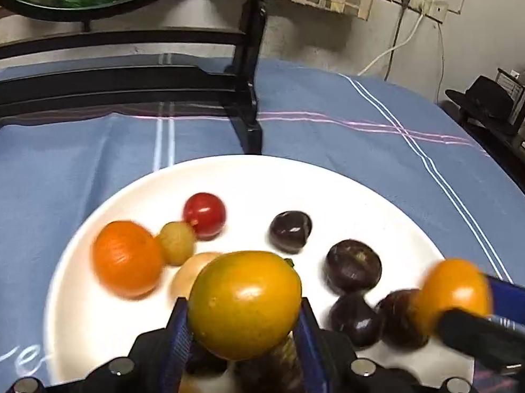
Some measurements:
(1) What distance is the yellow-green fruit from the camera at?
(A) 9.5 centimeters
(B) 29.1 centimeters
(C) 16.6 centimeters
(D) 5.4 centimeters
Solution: A
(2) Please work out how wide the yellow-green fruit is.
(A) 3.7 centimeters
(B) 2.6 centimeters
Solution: A
